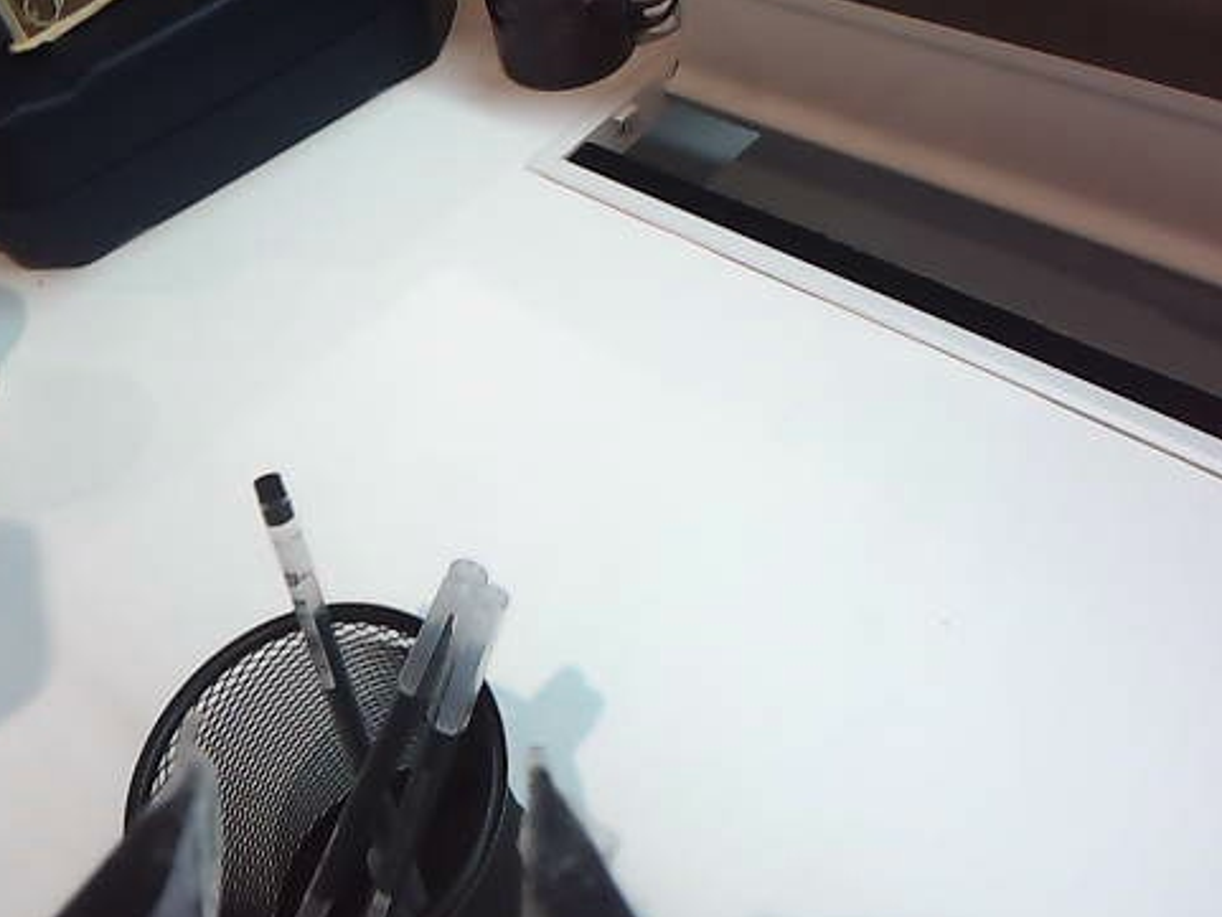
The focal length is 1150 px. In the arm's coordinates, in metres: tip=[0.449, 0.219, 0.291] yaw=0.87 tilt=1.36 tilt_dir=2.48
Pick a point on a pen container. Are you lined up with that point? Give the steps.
Pen container: at (242, 745)
Spot straight below the gripper: below the picture
Gap right in the picture ≈ -0.088 m
Gap up in the picture ≈ 0.101 m
Picture right, in the arm's axes = (cos(yaw), sin(yaw)) = (cos(0.87), sin(0.87)) = (0.645, 0.764)
Picture up, in the arm's axes = (-sin(yaw), cos(yaw)) = (-0.764, 0.645)
Move = gap right × picture right + gap up × picture up = -0.088 × (0.645, 0.764) + 0.101 × (-0.764, 0.645) = (-0.134, -0.002) m
Goal = tip + move = (0.449, 0.219) + (-0.134, -0.002) = (0.315, 0.217) m
Length of the move = √((-0.134)² + (-0.002)²) = 0.134 m
Lined up (within 0.02 m)? 0.134 ≥ 0.02, so no
